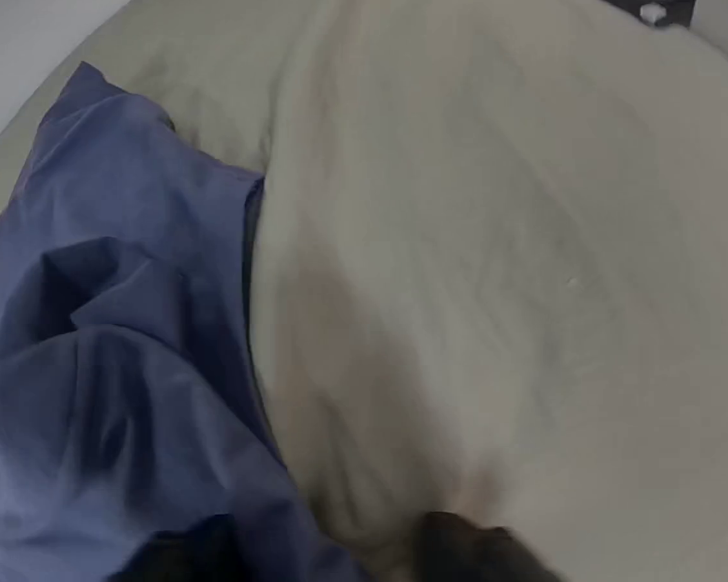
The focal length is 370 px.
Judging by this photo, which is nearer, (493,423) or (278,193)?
(493,423)

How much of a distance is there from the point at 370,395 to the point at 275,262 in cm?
5.6

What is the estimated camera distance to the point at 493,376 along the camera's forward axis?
95 mm

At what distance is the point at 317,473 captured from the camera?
97 mm

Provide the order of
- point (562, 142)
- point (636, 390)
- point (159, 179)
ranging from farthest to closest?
point (159, 179) > point (562, 142) > point (636, 390)

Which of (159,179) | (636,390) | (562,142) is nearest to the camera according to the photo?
(636,390)

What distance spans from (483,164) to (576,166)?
0.034 meters

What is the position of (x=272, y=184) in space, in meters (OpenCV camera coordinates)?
(-0.035, -0.042, 0.138)

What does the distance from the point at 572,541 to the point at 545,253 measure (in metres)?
0.083

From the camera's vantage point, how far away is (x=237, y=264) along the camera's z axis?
0.128 m

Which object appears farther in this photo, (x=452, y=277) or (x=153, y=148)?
(x=153, y=148)

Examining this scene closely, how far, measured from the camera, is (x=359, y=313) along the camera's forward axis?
0.110 m

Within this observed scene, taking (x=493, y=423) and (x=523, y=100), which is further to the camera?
(x=523, y=100)

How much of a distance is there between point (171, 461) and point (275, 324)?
0.057 m

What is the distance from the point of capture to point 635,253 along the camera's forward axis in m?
0.099

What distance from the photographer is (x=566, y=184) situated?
11.3cm

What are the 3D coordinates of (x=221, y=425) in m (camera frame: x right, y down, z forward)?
(-0.042, 0.039, 0.098)

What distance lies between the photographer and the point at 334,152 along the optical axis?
5.42 inches

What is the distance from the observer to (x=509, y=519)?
80 millimetres

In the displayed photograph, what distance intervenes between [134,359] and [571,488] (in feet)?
0.473

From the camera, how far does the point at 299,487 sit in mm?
96

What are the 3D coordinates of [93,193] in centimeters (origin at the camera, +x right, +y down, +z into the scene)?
(-14.4, -6.1, 16.2)

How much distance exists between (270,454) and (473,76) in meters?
0.166
